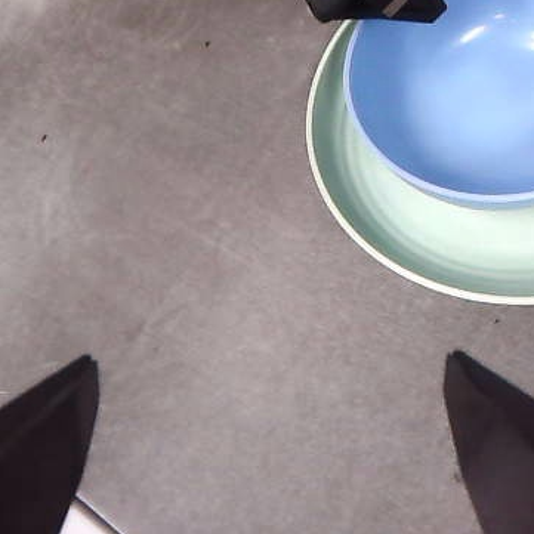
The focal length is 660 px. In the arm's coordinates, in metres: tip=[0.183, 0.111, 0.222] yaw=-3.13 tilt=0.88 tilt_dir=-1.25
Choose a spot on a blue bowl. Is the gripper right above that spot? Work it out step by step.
Blue bowl: pixel (506, 102)
Spot straight below the gripper: (424, 474)
Error right in the picture ≈ 0.059 m
Error up in the picture ≈ 0.178 m
Picture right, in the arm's axes = (cos(yaw), sin(yaw)) = (cos(-3.13), sin(-3.13)) = (-1.000, -0.012)
Picture up, in the arm's axes = (-sin(yaw), cos(yaw)) = (0.012, -1.000)
Move = error right × picture right + error up × picture up = 0.059 × (-1.000, -0.012) + 0.178 × (0.012, -1.000) = (-0.057, -0.179) m
Goal = tip + move = (0.183, 0.111) + (-0.057, -0.179) = (0.126, -0.068) m
Distance to move = √((-0.057)² + (-0.179)²) = 0.188 m
Lined up (within 0.02 m)? 0.188 ≥ 0.02, so no
